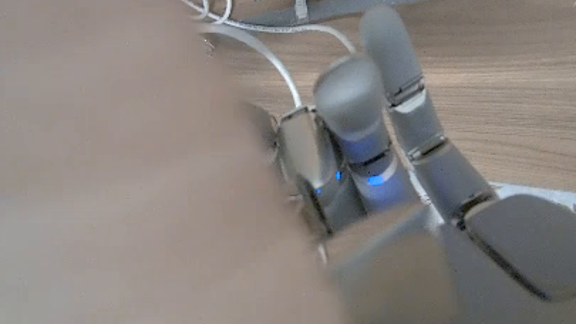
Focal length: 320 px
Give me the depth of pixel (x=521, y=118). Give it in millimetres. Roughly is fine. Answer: 302
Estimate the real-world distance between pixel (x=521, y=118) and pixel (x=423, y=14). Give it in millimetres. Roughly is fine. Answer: 145
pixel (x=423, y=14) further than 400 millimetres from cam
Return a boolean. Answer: False
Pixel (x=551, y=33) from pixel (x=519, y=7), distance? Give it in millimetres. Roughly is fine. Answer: 32
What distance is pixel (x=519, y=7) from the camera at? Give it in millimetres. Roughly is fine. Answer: 229
